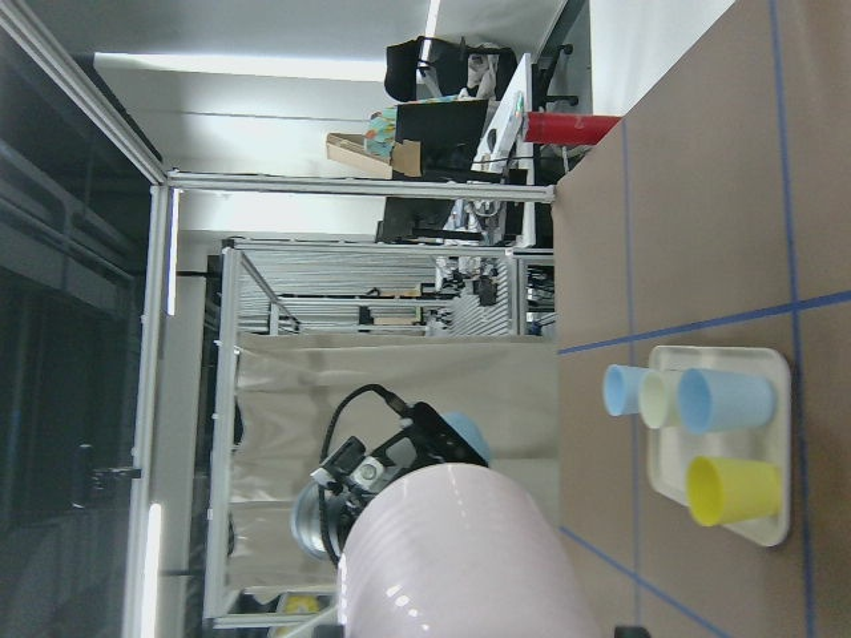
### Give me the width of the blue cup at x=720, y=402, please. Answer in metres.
Approx. 0.063m

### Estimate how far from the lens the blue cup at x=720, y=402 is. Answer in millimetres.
Approx. 667mm

